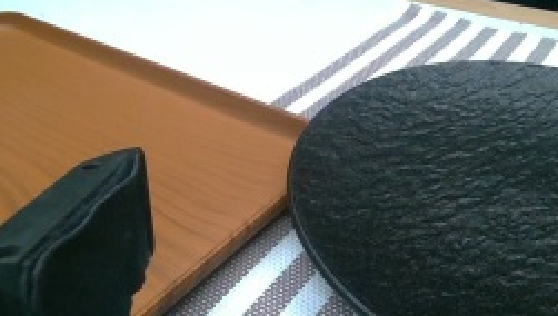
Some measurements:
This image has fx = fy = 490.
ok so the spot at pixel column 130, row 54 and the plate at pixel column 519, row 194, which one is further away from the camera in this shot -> The spot at pixel column 130, row 54
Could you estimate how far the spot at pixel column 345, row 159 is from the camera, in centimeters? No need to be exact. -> Around 22 centimeters
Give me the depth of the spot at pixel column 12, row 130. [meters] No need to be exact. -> Around 0.30 meters
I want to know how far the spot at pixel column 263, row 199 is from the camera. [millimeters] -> Around 227 millimeters
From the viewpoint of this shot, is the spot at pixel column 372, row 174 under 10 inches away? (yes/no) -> Yes
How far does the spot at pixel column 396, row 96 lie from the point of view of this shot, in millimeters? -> Around 263 millimeters
